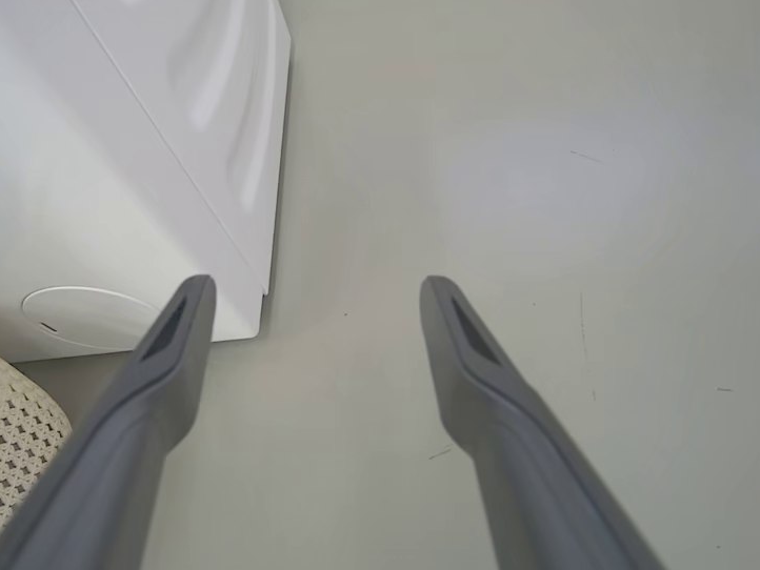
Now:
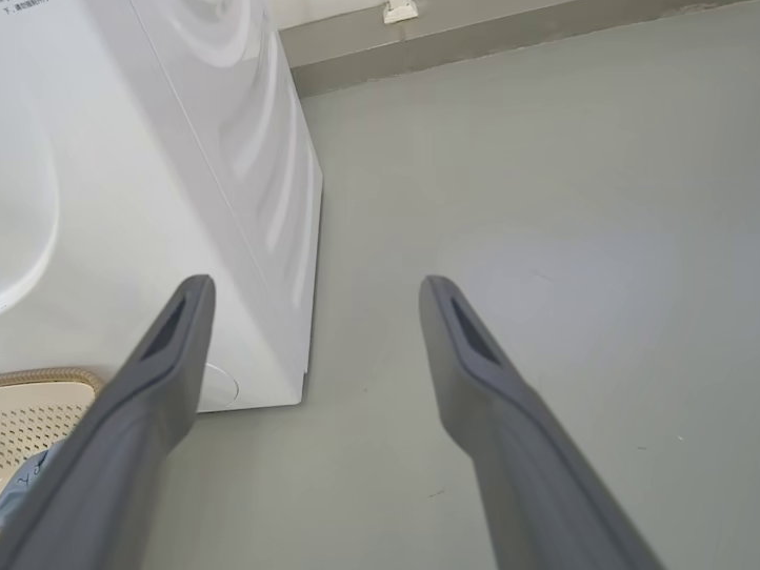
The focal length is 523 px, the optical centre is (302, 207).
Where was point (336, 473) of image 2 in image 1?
[305, 429]
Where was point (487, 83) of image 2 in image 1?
out of view
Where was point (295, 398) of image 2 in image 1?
[250, 330]
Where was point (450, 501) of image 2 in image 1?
[459, 468]
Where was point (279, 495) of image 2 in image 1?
[230, 458]
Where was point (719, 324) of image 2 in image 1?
out of view
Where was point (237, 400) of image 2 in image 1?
hidden
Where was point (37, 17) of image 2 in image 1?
out of view
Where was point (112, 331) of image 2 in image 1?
out of view
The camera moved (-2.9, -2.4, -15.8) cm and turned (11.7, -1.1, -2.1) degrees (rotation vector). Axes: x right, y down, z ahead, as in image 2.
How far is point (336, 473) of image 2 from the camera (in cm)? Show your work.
In image 1: (305, 429)
Lens distortion: small
With the camera's turn undone = (305, 429) rotated by (-11.7, 1.1, 2.1) degrees = (305, 569)
Disparity in y = 569 - 473 = 96 px
Pixels from centre = 569 - 207 = 362 px
Depth = (focal length × move down - pixels from centre × move ahead) / disparity = (523 × (-2.4) - 362 × (-15.8)) / 96 = (-1255.2 - (-5719.6)) / 96 = 4464.4 / 96 = 46.5 cm
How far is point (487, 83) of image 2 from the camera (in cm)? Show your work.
In image 1: out of view, so can't triangulate
Depth ≈ 92.3 cm
